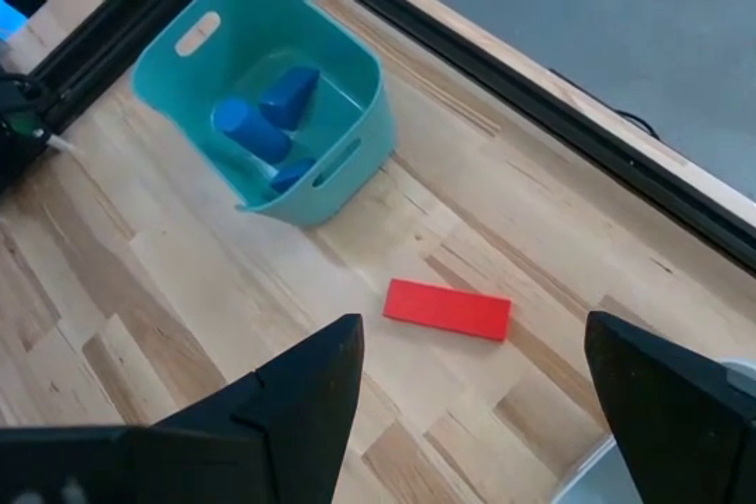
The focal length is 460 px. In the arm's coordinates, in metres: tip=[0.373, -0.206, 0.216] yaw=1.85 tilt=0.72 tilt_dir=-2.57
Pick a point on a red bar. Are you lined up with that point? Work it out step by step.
Red bar: at (450, 308)
Spot straight below the gripper: (532, 380)
Offset right in the image ≈ -0.053 m
Offset up in the image ≈ 0.050 m
Image right, in the arm's axes = (cos(yaw), sin(yaw)) = (cos(1.85), sin(1.85)) = (-0.276, 0.961)
Image up, in the arm's axes = (-sin(yaw), cos(yaw)) = (-0.961, -0.276)
Move = offset right × image right + offset up × image up = -0.053 × (-0.276, 0.961) + 0.050 × (-0.961, -0.276) = (-0.033, -0.065) m
Goal = tip + move = (0.373, -0.206) + (-0.033, -0.065) = (0.340, -0.271) m
Distance to move = √((-0.033)² + (-0.065)²) = 0.073 m
Lined up (within 0.02 m)? 0.073 ≥ 0.02, so no
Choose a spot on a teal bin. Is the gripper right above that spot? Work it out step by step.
Teal bin: at (268, 114)
Spot straight below the gripper: (532, 380)
Offset right in the image ≈ -0.215 m
Offset up in the image ≈ 0.229 m
Image right, in the arm's axes = (cos(yaw), sin(yaw)) = (cos(1.85), sin(1.85)) = (-0.276, 0.961)
Image up, in the arm's axes = (-sin(yaw), cos(yaw)) = (-0.961, -0.276)
Move = offset right × image right + offset up × image up = -0.215 × (-0.276, 0.961) + 0.229 × (-0.961, -0.276) = (-0.161, -0.270) m
Goal = tip + move = (0.373, -0.206) + (-0.161, -0.270) = (0.212, -0.476) m
Distance to move = √((-0.161)² + (-0.270)²) = 0.314 m
Lined up (within 0.02 m)? 0.314 ≥ 0.02, so no
